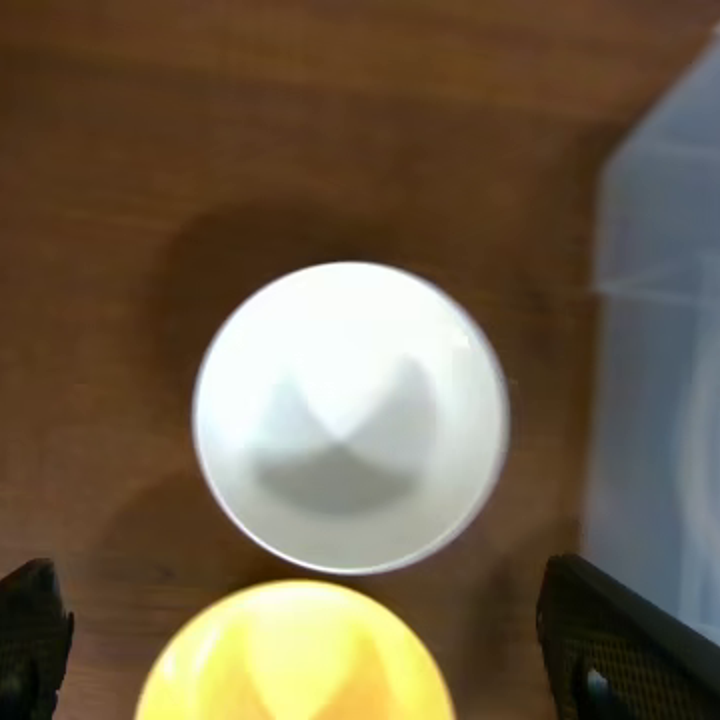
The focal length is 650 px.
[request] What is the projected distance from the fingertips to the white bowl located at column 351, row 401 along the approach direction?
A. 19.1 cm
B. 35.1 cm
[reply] A.
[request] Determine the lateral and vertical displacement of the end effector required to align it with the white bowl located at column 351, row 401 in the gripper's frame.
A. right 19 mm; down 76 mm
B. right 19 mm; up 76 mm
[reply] A.
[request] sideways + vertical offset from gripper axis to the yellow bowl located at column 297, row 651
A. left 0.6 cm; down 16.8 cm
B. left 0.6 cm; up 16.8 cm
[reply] A.
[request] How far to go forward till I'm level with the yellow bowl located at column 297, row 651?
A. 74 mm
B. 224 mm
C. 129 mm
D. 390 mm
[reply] C.
